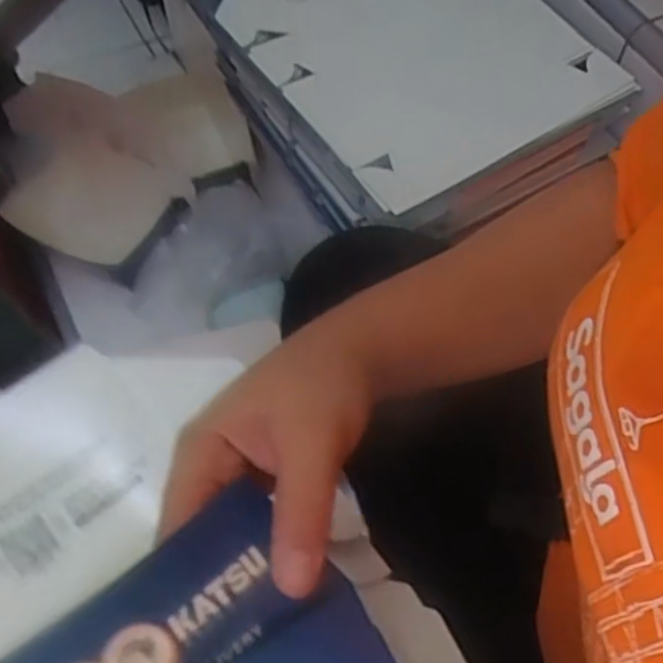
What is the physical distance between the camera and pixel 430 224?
2.197ft

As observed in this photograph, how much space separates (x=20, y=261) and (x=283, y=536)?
2.400 ft

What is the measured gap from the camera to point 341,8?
73.2 cm

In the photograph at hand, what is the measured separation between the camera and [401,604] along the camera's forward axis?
0.402 m

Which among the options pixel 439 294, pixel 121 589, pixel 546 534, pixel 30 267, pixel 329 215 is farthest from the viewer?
pixel 30 267

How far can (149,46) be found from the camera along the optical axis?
1446 mm

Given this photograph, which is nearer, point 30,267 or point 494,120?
point 494,120

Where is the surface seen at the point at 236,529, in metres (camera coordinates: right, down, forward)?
(-0.033, 0.071, 0.284)

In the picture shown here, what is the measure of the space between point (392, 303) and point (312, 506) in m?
0.114

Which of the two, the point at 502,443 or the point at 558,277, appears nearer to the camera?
the point at 558,277

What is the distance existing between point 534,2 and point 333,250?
342 millimetres

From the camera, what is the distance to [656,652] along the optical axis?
0.748ft

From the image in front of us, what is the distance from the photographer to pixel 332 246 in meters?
0.616

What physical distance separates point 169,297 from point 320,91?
0.320m

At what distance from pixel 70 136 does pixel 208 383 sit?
0.670 m

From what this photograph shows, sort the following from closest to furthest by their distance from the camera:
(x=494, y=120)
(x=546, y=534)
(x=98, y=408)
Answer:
(x=98, y=408) < (x=546, y=534) < (x=494, y=120)

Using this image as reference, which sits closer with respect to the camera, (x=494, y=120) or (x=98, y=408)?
(x=98, y=408)

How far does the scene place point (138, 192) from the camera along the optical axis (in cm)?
103.0

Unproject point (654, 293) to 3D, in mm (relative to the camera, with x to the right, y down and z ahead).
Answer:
(114, -13, 257)

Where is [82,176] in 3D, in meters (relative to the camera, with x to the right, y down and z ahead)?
(-0.319, -0.203, 1.017)

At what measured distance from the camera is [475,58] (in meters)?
0.704

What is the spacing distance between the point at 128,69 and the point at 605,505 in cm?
143.6

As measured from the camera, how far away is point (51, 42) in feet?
4.554
